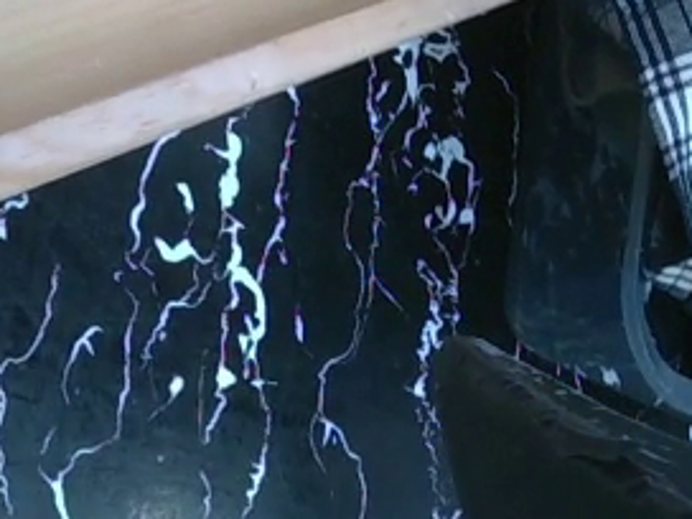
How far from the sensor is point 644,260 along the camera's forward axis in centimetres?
38.7

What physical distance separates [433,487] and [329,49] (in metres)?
0.189

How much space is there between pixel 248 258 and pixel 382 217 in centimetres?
7.2

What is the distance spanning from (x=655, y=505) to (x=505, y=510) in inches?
1.41

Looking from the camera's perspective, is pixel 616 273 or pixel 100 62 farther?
pixel 616 273

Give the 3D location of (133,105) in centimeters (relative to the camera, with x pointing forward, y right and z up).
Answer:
(28.7, -6.3, 4.6)

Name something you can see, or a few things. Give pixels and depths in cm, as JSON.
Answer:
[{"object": "black marble table", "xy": [212, 372], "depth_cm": 35.7}]

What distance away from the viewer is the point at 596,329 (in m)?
0.395

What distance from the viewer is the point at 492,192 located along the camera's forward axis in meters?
0.467

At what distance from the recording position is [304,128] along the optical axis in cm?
39.7

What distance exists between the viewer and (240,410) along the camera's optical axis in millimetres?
364

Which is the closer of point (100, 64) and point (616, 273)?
point (100, 64)

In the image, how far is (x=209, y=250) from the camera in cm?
36.2

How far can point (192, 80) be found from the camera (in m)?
0.302

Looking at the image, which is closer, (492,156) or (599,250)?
(599,250)

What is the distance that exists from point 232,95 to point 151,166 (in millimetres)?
53

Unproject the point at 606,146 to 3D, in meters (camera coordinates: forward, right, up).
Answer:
(0.419, 0.102, 0.046)

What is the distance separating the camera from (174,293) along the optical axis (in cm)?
35.0
